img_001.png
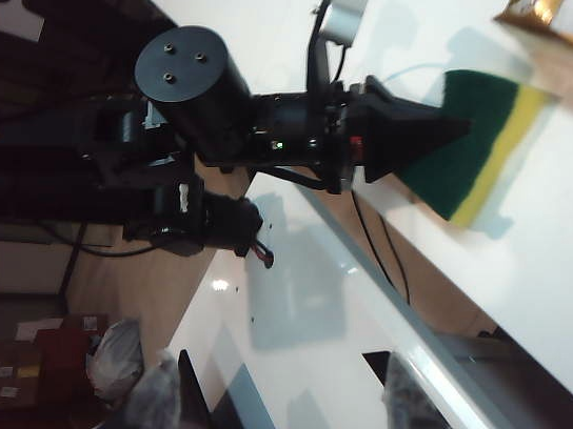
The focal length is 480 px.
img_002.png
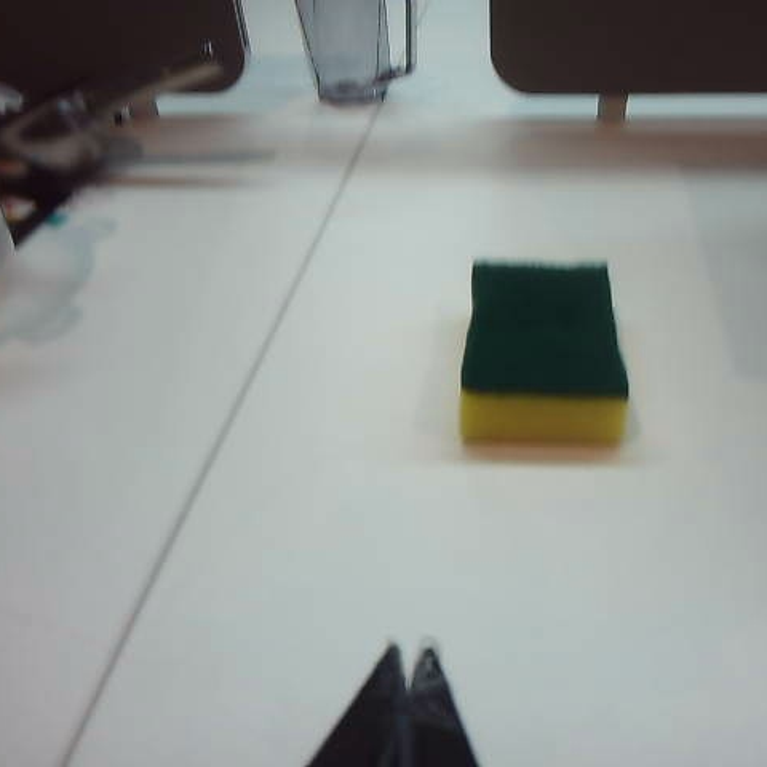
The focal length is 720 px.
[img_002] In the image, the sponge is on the right.
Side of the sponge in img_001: right.
